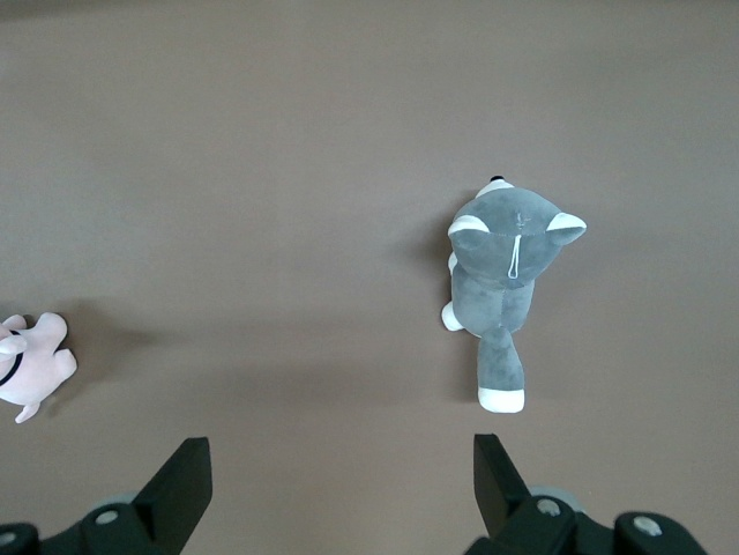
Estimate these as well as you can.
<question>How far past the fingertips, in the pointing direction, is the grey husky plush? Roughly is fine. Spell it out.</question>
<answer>thirty centimetres</answer>
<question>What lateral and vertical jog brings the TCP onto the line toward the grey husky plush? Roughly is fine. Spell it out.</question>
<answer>right by fifteen centimetres; up by seven centimetres</answer>
